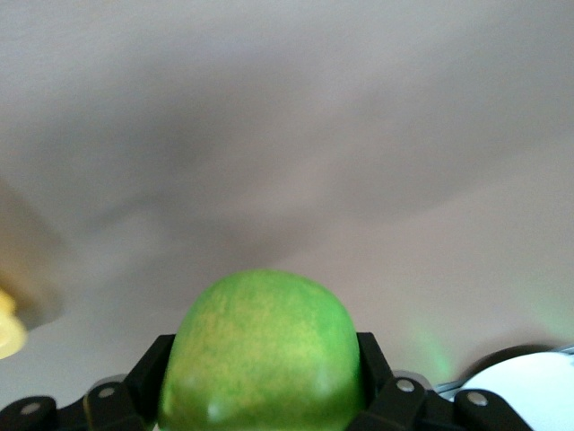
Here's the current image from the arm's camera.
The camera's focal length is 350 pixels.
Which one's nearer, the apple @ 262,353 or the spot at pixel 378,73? apple @ 262,353
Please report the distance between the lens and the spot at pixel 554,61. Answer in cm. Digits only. 21.6
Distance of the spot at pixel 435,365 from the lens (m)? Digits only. 0.405
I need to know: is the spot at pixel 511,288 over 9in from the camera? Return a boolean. true
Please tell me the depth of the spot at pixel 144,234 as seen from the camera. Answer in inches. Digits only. 10.5
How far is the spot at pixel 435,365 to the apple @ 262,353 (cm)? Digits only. 37.3
